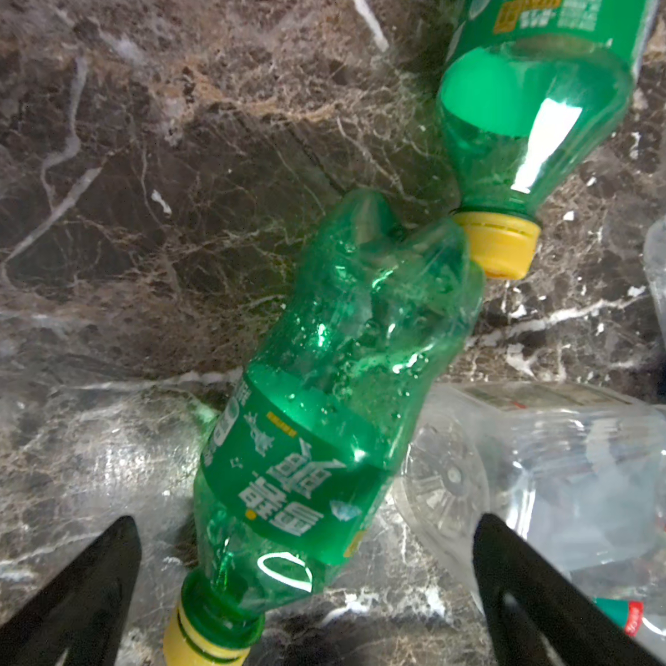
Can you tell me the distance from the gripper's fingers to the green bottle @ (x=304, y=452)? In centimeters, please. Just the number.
2.0
